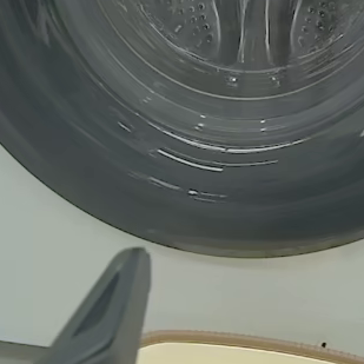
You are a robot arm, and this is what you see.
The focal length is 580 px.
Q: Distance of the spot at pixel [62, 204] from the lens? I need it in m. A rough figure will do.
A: 0.55 meters or so.
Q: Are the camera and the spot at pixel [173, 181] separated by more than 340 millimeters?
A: Yes
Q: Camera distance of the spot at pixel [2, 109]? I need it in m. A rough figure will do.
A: The camera is 0.48 meters from the spot at pixel [2, 109].
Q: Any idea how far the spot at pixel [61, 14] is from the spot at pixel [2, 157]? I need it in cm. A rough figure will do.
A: They're about 14 centimeters apart.
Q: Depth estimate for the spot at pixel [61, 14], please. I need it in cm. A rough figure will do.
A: It's about 47 centimeters away.
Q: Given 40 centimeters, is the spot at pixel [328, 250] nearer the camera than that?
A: No
